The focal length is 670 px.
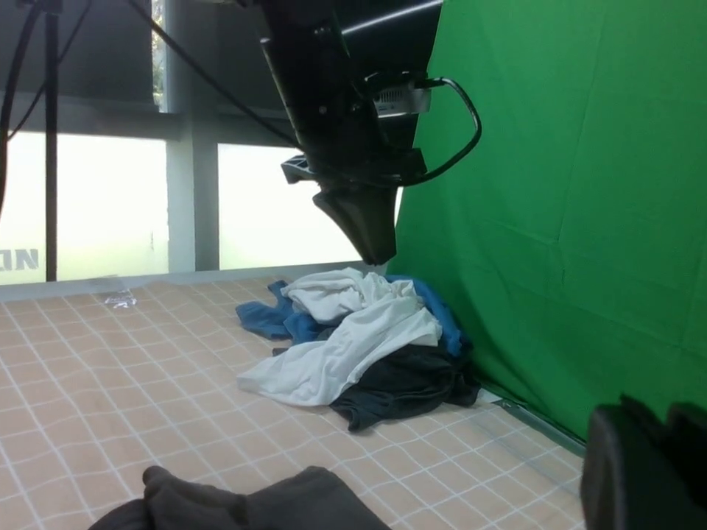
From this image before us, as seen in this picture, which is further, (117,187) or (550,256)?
(117,187)

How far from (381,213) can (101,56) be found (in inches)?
31.46

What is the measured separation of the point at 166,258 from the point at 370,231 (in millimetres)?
833

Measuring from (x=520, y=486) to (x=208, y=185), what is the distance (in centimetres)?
79.4

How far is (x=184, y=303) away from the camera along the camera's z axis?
1026 millimetres

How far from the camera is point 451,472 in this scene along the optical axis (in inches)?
27.83

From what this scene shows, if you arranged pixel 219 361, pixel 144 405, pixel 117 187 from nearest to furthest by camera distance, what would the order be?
pixel 144 405, pixel 219 361, pixel 117 187

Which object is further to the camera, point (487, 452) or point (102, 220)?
point (102, 220)

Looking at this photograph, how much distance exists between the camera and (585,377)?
78.7 centimetres

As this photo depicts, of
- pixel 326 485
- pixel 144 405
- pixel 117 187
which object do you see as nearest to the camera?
pixel 326 485

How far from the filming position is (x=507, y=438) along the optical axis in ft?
2.591

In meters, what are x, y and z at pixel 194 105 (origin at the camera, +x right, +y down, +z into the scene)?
(-0.275, -0.278, 1.197)

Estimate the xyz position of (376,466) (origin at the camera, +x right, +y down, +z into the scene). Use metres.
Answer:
(0.024, 0.212, 0.700)

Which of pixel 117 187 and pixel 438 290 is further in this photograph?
pixel 117 187

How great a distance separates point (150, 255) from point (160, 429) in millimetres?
606

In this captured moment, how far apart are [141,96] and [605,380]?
88.3 cm

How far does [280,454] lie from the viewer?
69.7cm

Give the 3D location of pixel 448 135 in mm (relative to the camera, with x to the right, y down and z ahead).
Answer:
(139, -190, 979)

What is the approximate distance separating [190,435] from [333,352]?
217mm

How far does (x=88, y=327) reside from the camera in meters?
0.906

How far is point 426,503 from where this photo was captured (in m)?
0.654

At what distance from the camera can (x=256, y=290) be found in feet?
3.693

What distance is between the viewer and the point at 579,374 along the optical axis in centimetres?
79.5
